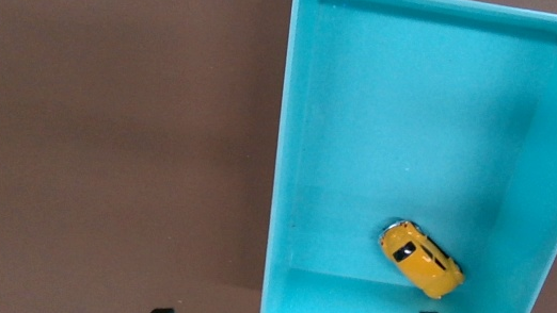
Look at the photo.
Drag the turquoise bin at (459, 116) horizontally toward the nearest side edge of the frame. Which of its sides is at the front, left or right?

Right

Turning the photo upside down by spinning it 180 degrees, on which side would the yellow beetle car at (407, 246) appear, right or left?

Left

